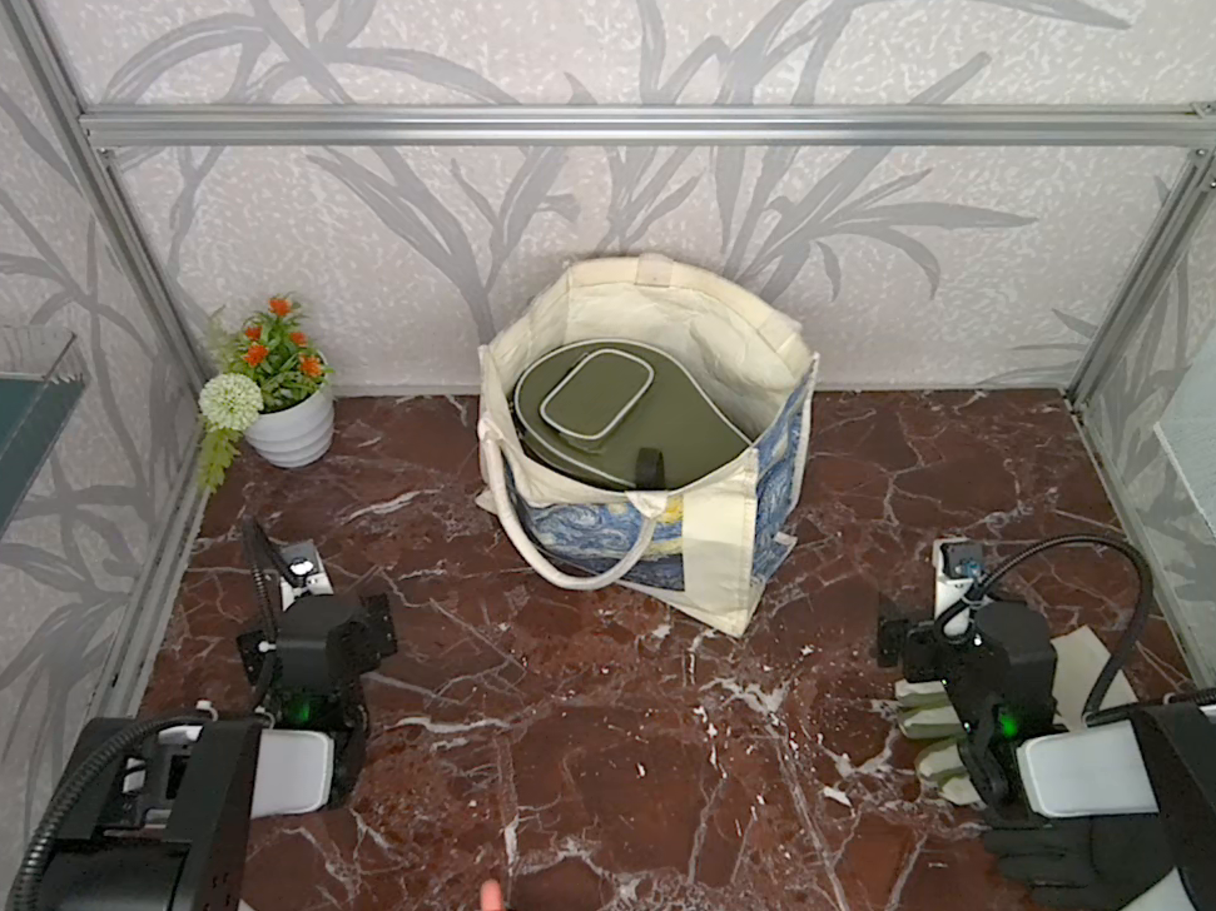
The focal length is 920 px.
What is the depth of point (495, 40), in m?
0.916
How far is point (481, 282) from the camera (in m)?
1.141
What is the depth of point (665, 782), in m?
0.902
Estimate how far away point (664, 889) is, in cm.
83.6
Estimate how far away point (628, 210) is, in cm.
107.1
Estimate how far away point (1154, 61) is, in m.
0.936
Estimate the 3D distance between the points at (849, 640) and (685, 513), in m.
0.257
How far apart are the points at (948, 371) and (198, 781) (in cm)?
108.5
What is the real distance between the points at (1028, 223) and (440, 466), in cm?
76.4
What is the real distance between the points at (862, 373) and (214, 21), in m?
0.873
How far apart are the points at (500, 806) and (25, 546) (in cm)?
53.4
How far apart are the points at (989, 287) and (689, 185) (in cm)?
41.4
